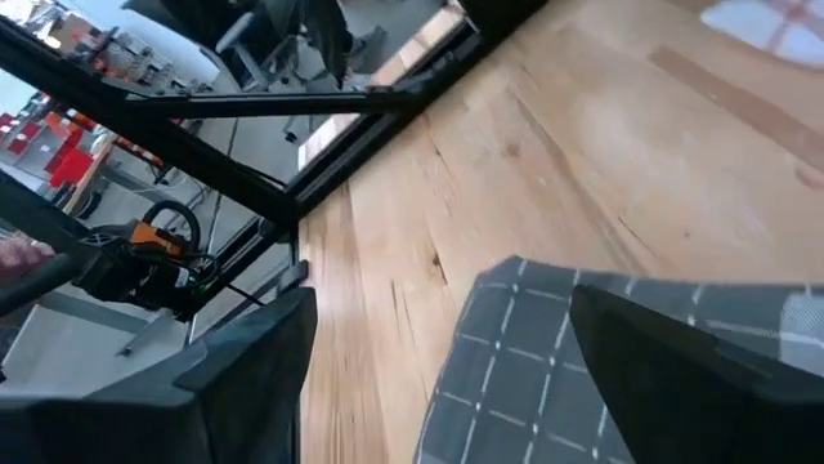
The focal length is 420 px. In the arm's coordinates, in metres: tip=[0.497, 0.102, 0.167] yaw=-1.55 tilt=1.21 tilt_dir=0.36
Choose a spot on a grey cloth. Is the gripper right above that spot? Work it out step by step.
Grey cloth: pixel (516, 411)
Going straight down, the gripper lands at: (661, 438)
Gap right in the image ≈ -0.055 m
Gap up in the image ≈ 0.015 m
Image right, in the arm's axes = (cos(yaw), sin(yaw)) = (cos(-1.55), sin(-1.55)) = (0.021, -1.000)
Image up, in the arm's axes = (-sin(yaw), cos(yaw)) = (1.000, 0.021)
Move = gap right * image right + gap up * image up = -0.055 * (0.021, -1.000) + 0.015 * (1.000, 0.021) = (0.014, 0.055) m
New position = tip + move = (0.497, 0.102) + (0.014, 0.055) = (0.511, 0.157) m
Distance to move = sqrt(0.014^2 + 0.055^2) = 0.057 m
Lined up (within 0.02 m)? 0.057 >= 0.02, so no
